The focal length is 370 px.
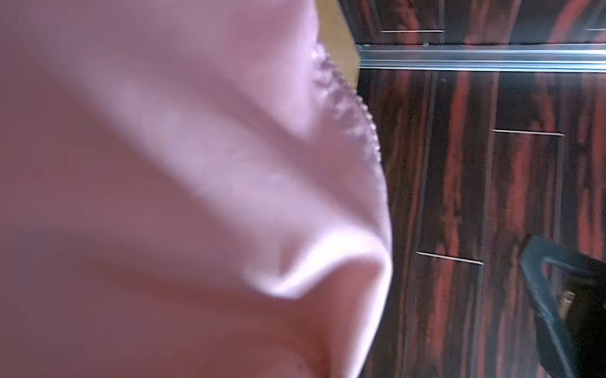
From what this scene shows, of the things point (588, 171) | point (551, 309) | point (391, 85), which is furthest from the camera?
point (391, 85)

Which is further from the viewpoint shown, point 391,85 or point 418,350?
point 391,85

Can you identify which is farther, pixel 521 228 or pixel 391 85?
pixel 391 85

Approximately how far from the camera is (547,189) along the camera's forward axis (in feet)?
1.966

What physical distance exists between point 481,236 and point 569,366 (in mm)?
481

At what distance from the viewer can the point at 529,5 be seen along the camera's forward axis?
0.523m

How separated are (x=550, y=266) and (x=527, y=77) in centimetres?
59.1

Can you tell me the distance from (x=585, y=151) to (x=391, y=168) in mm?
324

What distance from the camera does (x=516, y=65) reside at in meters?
0.642

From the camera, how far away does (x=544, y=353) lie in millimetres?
183

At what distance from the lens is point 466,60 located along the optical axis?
0.670 meters

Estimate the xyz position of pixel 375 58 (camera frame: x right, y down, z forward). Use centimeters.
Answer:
(14.9, -24.5, 72.4)

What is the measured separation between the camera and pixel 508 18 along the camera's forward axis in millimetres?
562

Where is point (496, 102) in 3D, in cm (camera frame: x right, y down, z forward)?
(35.8, -15.0, 65.1)

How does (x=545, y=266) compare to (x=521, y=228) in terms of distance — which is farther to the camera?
(x=521, y=228)

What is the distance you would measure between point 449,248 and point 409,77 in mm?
320

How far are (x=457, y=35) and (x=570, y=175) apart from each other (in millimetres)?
296

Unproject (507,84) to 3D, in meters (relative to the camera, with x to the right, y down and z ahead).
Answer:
(0.380, -0.182, 0.650)

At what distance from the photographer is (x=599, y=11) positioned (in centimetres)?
50.4

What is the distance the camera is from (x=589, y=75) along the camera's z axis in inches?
23.83

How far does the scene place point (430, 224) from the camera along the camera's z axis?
65.5 centimetres

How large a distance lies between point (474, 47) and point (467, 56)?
0.74 inches

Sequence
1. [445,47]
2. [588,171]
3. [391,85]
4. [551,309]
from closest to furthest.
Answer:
[551,309]
[588,171]
[445,47]
[391,85]
